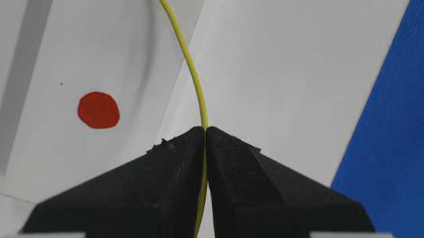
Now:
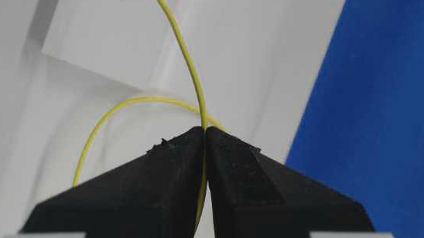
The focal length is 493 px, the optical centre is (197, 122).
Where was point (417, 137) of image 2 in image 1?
out of view
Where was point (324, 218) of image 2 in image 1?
on the gripper
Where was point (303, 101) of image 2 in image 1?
hidden
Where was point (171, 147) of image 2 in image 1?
on the gripper
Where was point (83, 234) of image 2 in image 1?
on the gripper
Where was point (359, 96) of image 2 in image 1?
[380, 204]
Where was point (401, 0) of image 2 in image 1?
out of view
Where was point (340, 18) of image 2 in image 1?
[361, 117]
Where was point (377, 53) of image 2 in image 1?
[404, 155]
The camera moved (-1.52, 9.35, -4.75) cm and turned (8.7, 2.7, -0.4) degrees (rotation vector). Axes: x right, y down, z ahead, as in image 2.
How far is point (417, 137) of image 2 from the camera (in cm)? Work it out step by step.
Same point in image 1: out of view, so can't triangulate
Depth by eye ≈ 29.5 cm
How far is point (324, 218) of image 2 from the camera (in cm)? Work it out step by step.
Same point in image 1: it moves with the camera, so can't triangulate
Depth by eye ≈ 7.4 cm
